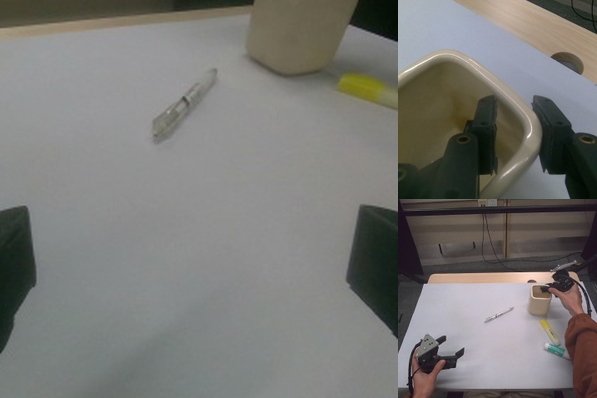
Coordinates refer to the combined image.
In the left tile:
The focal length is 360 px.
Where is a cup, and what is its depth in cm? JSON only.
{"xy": [299, 32], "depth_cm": 35.4}
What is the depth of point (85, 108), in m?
0.29
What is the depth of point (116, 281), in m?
0.17
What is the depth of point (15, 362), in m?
0.14
